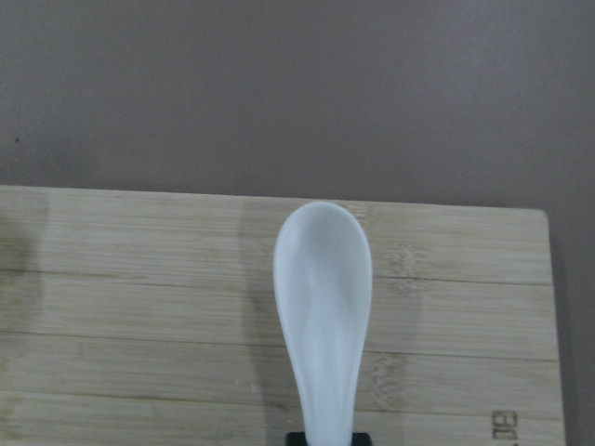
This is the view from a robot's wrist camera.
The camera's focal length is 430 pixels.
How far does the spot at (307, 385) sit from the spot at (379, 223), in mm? Just about 76 mm.
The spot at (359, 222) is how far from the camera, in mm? About 188 mm.
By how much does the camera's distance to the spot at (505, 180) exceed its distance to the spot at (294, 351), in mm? The spot at (505, 180) is 57 mm farther back.
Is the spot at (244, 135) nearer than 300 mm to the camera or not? Yes
